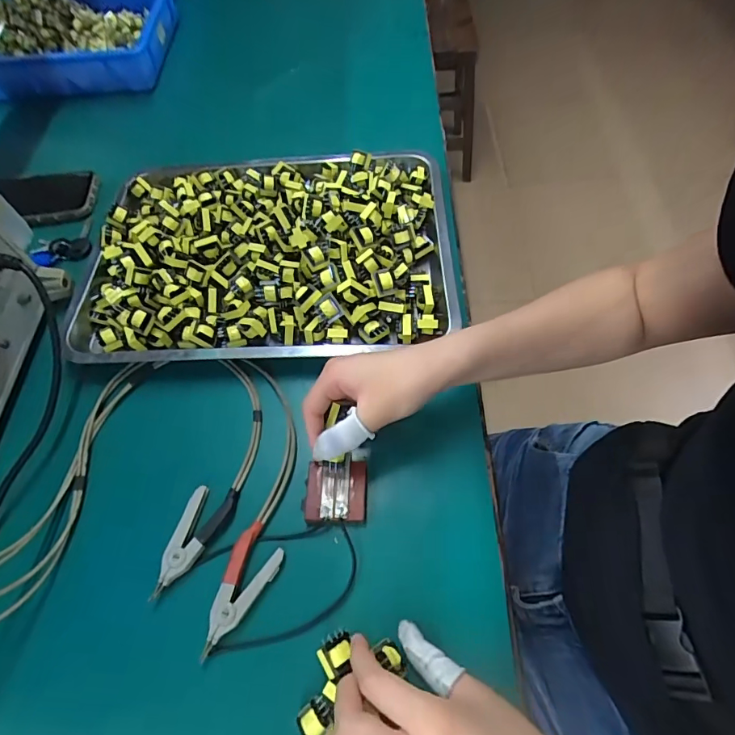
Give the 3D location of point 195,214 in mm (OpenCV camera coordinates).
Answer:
(-193, -172, 502)

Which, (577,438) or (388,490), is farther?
(577,438)

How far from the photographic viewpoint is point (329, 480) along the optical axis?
371mm

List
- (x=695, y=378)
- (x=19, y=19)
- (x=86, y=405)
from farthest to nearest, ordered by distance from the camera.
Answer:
(x=19, y=19) → (x=86, y=405) → (x=695, y=378)

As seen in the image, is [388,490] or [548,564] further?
[548,564]

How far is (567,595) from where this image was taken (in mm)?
401

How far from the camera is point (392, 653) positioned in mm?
310

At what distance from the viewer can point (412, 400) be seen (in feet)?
1.121

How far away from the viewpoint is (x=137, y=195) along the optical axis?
553 mm

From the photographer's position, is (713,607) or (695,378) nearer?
(713,607)

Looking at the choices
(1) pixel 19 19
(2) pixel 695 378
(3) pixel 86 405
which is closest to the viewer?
(2) pixel 695 378

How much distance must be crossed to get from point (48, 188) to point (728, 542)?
0.802 metres

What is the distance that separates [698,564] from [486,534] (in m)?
0.148

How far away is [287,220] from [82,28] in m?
0.570

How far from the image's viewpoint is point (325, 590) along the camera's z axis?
348mm

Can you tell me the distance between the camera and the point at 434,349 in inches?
13.61

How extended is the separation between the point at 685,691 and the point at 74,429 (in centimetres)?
56.6

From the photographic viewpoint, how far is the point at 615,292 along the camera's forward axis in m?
0.375

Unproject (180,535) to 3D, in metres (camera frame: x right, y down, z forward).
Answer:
(-0.151, 0.135, 0.362)

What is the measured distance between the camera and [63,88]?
0.687 meters

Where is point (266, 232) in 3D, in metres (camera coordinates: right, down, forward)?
(-0.104, -0.140, 0.461)

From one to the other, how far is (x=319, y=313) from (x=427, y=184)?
0.234 meters

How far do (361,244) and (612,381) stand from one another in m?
0.302
